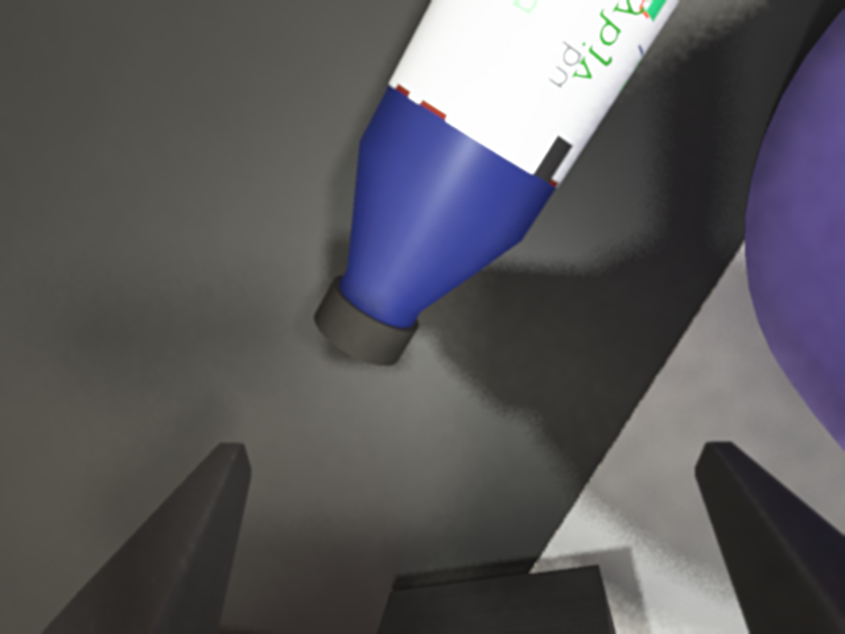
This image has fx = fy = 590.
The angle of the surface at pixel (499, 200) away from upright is 54 degrees.
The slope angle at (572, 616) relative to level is 90 degrees.
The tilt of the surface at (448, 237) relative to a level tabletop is 32 degrees.
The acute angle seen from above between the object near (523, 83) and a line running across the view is 59 degrees.
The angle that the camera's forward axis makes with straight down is 18 degrees.
